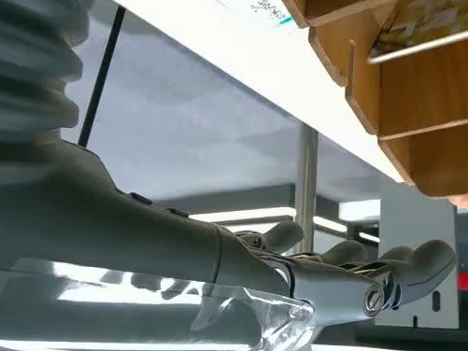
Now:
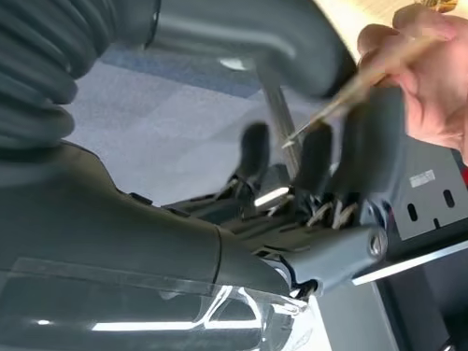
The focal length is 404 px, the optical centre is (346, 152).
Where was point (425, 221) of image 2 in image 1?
[404, 315]
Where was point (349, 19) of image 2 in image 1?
hidden
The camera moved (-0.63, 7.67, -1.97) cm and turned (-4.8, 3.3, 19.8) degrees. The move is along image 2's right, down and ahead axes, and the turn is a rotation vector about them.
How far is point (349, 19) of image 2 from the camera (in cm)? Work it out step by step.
Match in image 1: hidden, so can't triangulate
Depth by eye ~ 45.5 cm
